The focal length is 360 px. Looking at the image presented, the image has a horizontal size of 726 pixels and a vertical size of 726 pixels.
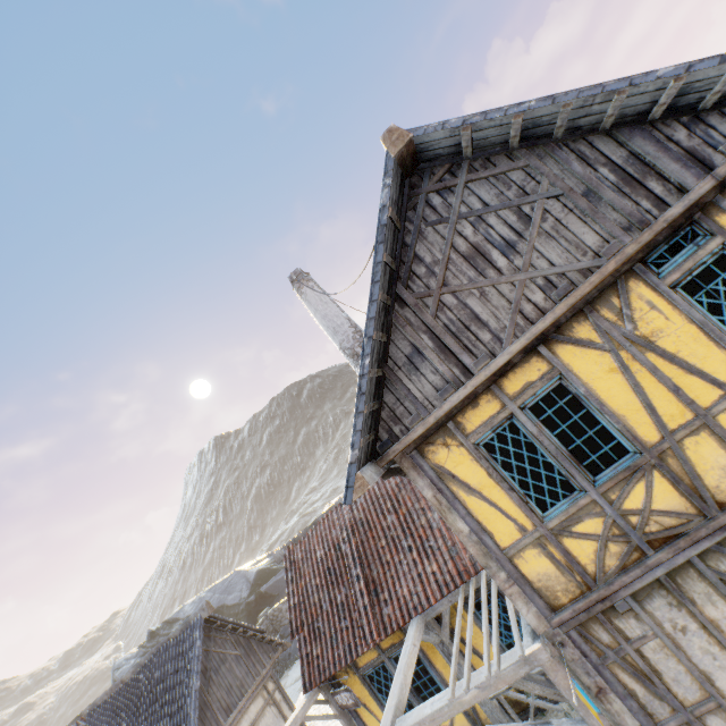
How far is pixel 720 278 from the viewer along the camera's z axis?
4184 mm

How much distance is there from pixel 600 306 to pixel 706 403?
5.19ft

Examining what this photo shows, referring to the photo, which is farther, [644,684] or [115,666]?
[115,666]

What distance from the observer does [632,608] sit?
4.47m

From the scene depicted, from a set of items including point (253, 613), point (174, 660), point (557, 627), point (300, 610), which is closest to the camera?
point (557, 627)

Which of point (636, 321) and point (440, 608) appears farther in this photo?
point (440, 608)

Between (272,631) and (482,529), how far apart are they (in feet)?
84.1

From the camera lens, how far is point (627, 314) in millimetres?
4449

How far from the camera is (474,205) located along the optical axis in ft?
15.8

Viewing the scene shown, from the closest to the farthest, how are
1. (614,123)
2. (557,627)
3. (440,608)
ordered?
(614,123) < (557,627) < (440,608)

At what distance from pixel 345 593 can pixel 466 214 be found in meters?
9.51

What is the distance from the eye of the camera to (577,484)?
4.64 m

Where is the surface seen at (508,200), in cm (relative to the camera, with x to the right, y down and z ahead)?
(188, -210, 468)

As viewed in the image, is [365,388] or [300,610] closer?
[365,388]

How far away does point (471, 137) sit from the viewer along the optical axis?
14.4ft

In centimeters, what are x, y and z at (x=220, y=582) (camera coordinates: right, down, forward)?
(-1166, 1798, 2973)

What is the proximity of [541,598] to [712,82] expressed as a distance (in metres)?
6.14

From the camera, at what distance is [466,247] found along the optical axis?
15.9 feet

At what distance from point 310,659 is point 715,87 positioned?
41.4ft

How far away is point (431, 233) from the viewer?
4.99 meters

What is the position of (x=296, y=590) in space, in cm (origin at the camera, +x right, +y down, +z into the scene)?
(-192, 658, 1050)

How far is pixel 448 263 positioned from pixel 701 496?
13.4 feet

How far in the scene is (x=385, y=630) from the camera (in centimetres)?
827
